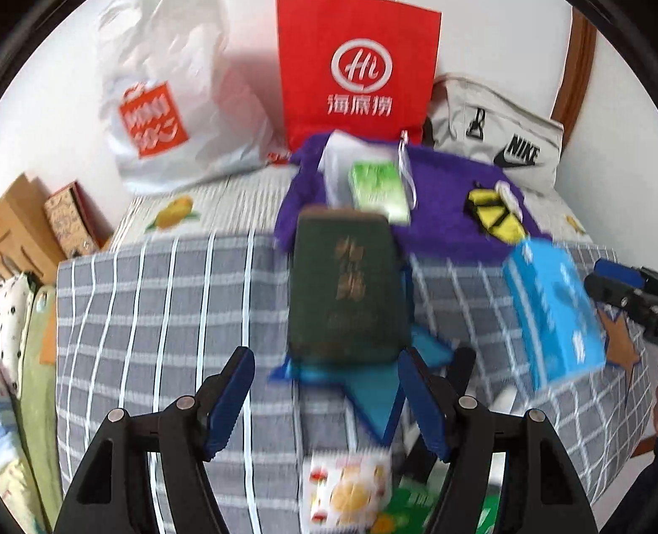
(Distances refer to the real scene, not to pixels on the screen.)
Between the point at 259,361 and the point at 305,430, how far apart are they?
66 mm

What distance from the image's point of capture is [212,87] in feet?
0.716

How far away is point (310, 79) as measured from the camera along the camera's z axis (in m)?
0.296

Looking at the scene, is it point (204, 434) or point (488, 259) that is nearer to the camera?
point (204, 434)

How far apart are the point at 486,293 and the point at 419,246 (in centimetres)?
9.2

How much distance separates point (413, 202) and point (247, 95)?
10.40 inches

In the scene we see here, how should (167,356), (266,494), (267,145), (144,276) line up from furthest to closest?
(267,145), (144,276), (167,356), (266,494)

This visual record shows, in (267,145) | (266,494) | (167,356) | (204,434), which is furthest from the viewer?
(267,145)

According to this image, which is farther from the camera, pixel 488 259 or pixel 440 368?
pixel 488 259

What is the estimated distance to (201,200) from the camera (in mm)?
321

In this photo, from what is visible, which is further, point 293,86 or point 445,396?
point 293,86

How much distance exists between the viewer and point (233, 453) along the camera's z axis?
0.473 ft

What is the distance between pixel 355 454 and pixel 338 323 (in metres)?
0.099

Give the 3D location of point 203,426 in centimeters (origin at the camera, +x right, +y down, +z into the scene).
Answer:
(-3.8, 4.7, 6.0)

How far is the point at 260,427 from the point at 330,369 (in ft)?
0.237

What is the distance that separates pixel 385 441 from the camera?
0.512ft

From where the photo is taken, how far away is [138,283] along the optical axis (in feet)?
0.728

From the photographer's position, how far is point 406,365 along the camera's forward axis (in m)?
0.099

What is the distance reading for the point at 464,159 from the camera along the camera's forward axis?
365 millimetres

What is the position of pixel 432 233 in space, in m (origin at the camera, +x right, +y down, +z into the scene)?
(0.102, -0.034, 0.240)

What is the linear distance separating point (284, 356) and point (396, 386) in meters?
0.093

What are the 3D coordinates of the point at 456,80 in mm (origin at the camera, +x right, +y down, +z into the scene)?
(218, -326, 318)

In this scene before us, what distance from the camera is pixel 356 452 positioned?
5.92 inches
